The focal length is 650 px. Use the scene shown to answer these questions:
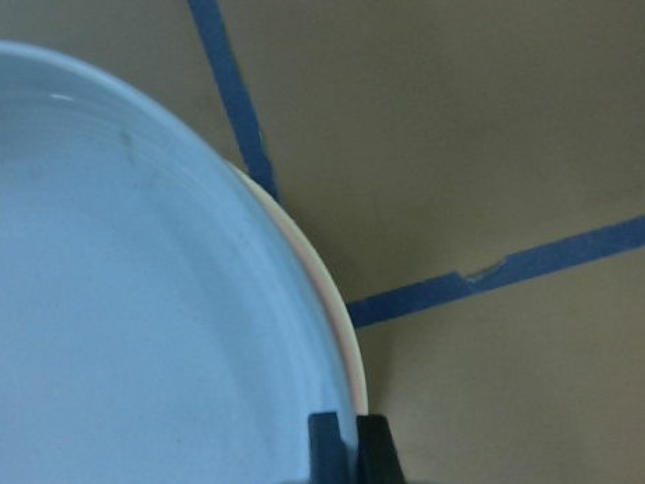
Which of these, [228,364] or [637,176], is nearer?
[228,364]

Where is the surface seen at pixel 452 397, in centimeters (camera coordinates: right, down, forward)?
(4.6, 5.5, 23.5)

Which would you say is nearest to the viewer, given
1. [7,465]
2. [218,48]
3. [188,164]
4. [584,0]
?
[188,164]

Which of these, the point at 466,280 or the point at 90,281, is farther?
the point at 466,280

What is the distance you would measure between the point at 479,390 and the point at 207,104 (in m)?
0.141

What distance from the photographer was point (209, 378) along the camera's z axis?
0.166 metres

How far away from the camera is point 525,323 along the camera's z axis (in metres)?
0.227

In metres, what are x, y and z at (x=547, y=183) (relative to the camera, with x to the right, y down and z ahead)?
(0.075, -0.019, 0.219)

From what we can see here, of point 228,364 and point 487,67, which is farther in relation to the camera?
point 487,67

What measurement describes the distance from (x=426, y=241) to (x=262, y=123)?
71mm

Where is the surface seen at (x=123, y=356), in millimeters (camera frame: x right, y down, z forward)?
(-52, 30, 169)

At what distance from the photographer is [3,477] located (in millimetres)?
183

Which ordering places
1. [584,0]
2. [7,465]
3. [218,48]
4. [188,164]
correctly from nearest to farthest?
[188,164] < [7,465] < [584,0] < [218,48]

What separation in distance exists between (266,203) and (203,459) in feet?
0.293

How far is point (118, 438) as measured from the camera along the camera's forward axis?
6.84 inches

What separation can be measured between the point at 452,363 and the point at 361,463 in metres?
0.102

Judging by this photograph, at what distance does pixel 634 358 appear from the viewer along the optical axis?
0.223 metres

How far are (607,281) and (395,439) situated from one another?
93 millimetres

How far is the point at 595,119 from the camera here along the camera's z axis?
0.214 metres

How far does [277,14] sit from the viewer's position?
0.738 feet

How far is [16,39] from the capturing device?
0.795 ft

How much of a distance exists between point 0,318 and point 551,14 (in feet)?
0.625

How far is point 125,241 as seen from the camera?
16.2cm
